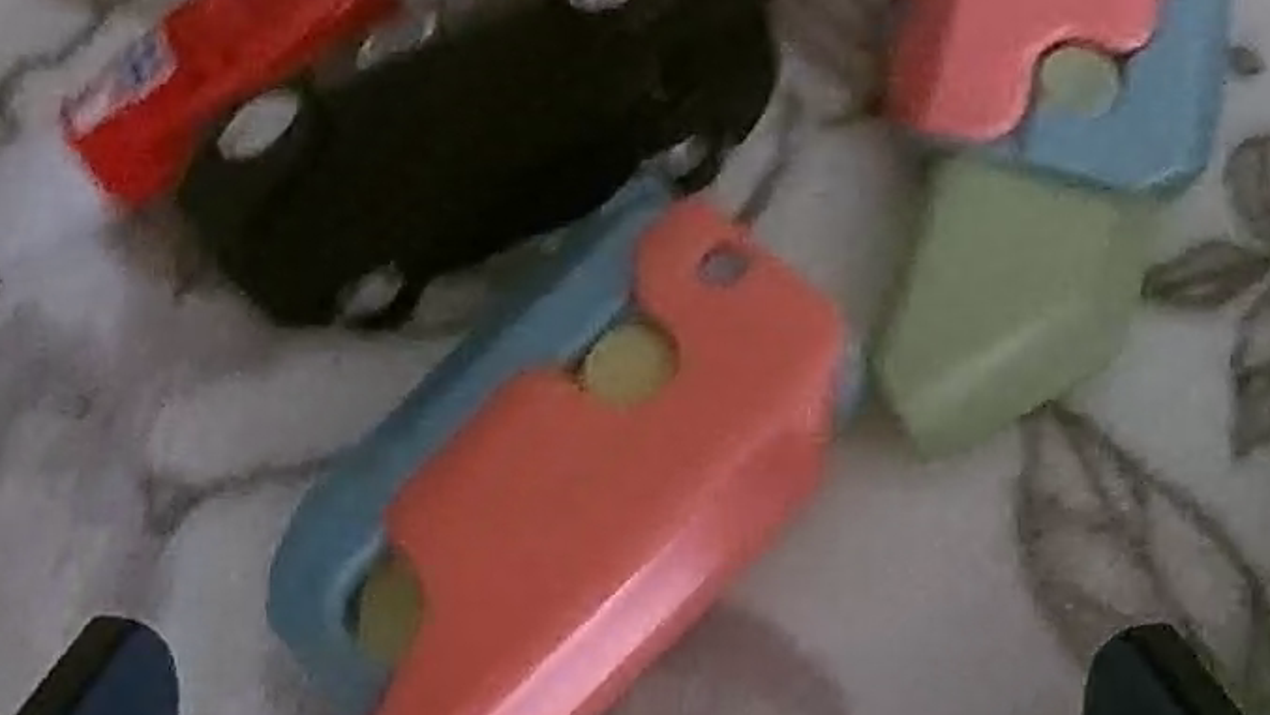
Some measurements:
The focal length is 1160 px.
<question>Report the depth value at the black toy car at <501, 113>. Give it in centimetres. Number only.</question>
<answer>13.1</answer>
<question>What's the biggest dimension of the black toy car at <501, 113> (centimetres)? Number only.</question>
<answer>7.2</answer>
